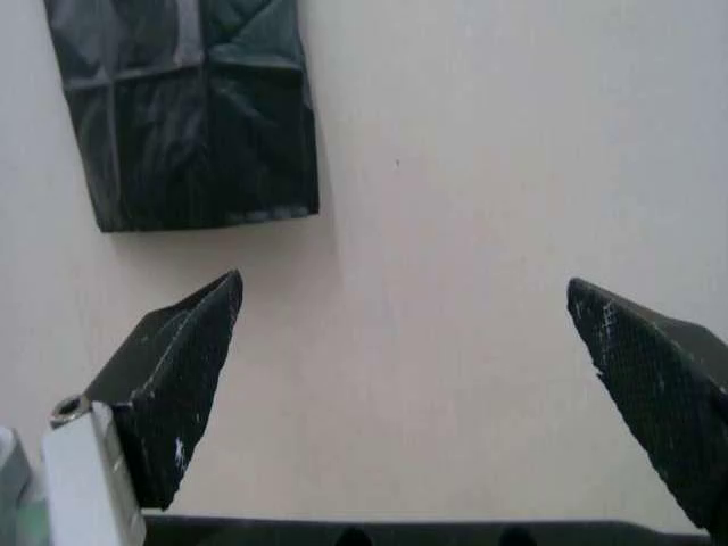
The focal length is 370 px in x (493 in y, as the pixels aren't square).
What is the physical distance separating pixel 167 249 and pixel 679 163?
59.0 cm

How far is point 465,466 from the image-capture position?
0.499 metres

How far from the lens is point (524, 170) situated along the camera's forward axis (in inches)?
15.80

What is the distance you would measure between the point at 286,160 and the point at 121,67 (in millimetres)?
181

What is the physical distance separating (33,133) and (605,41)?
65.2 cm

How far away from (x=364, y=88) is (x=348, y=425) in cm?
32.5

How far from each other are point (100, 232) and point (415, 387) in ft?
1.418

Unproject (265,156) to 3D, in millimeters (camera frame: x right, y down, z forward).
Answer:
(-94, -89, 364)

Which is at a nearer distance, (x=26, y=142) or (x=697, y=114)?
(x=697, y=114)

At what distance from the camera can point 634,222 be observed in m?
0.401

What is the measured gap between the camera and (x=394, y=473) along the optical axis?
0.515 meters

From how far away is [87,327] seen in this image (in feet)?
1.650

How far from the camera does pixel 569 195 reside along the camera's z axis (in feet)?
1.319

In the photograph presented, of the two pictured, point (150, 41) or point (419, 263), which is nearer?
point (150, 41)

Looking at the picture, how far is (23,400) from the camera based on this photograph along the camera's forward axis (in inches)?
21.35

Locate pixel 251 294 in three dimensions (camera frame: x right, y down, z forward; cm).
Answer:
(-13.9, 1.7, 47.2)

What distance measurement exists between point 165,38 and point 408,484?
0.493m

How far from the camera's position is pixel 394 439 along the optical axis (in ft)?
1.647

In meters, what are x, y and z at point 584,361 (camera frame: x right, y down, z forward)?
(0.272, 0.077, 0.446)

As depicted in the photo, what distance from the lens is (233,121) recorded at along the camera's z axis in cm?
34.9
